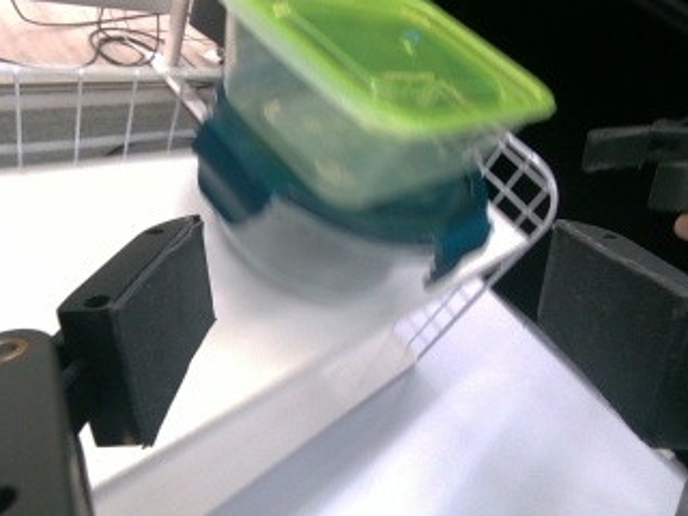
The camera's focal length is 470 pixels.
[request] What depth does the camera see the surface at (x=69, y=338) at?
(A) 45 millimetres (B) 73 millimetres
[reply] B
[request] What depth does the camera see the surface at (x=495, y=325) at?
(A) 368 millimetres (B) 615 millimetres
[reply] B
[request] What depth does the camera see the surface at (x=194, y=280) at?
(A) 211 millimetres (B) 101 millimetres
[reply] B
[request] What depth does the camera see the surface at (x=99, y=381) at?
(A) 76 millimetres (B) 41 millimetres
[reply] A
[request] What depth does the camera see the surface at (x=289, y=209) at?
(A) 389 millimetres (B) 838 millimetres (C) 181 millimetres
[reply] C
[request] What depth does the camera see the surface at (x=220, y=140) at?
(A) 295 millimetres (B) 188 millimetres
[reply] B
[request] How far is the surface at (x=495, y=325) from the surface at (x=194, y=280)?
(A) 381 millimetres (B) 571 millimetres (C) 1280 millimetres (D) 855 millimetres
[reply] B
[request] What is the depth value of the surface at (x=93, y=35)?
(A) 1848 millimetres (B) 3635 millimetres
[reply] A
